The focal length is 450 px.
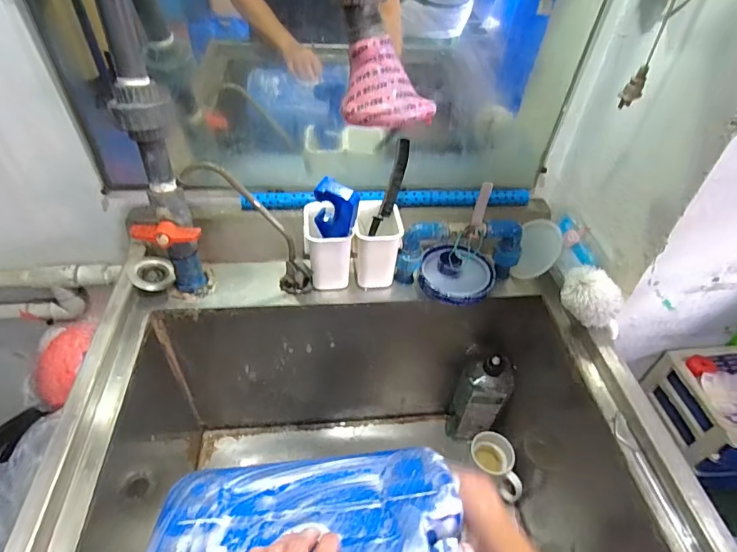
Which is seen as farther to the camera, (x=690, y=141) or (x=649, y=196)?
(x=649, y=196)

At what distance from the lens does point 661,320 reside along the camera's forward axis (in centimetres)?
68.7

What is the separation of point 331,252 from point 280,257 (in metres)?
0.162

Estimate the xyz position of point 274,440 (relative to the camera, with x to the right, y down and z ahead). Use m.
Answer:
(-0.193, 0.337, 0.933)

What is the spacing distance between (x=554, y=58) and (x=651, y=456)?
0.642 meters

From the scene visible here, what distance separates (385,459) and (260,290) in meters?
0.331

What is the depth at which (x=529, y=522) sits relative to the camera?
838mm

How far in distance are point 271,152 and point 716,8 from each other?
58.0 centimetres

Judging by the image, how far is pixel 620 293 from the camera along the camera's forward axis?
63.2cm

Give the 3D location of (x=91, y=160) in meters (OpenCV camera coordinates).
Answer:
(-0.418, -0.175, 0.680)

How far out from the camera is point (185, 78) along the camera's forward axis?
65.4 centimetres

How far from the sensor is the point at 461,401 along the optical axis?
2.866 feet

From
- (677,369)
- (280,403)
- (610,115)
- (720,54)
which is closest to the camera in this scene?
(720,54)

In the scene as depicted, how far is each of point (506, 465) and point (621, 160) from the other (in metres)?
0.566

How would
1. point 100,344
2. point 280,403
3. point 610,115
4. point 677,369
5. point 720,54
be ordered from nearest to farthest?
point 720,54, point 100,344, point 610,115, point 677,369, point 280,403

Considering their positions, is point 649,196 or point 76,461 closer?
point 76,461

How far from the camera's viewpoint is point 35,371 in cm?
87.4

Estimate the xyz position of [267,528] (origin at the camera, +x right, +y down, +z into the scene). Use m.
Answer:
(-0.102, 0.256, 0.462)

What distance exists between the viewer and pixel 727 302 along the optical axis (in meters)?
0.680

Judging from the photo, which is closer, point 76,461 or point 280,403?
point 76,461

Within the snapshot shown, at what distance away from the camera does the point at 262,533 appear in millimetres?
457

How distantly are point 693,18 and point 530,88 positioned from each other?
1.256 feet

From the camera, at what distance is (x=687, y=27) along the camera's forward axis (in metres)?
0.516
